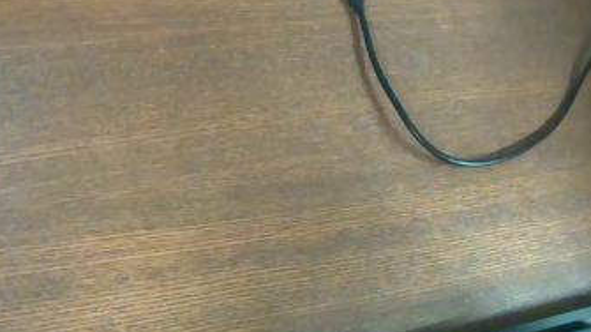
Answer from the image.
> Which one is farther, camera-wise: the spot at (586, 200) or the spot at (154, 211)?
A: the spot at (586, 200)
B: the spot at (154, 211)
A
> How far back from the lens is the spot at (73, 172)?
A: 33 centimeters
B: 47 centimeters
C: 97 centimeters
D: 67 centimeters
A
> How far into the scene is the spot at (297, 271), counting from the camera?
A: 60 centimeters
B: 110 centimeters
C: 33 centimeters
C
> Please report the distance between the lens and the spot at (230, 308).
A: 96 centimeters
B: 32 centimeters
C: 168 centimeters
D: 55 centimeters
B
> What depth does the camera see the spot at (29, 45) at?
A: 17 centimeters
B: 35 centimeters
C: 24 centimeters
B
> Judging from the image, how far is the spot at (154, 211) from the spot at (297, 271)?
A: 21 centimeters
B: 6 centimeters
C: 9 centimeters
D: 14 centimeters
C
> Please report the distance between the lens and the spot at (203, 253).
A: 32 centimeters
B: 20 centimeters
A
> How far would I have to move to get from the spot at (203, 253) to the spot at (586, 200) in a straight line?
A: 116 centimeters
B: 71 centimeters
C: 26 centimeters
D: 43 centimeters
C
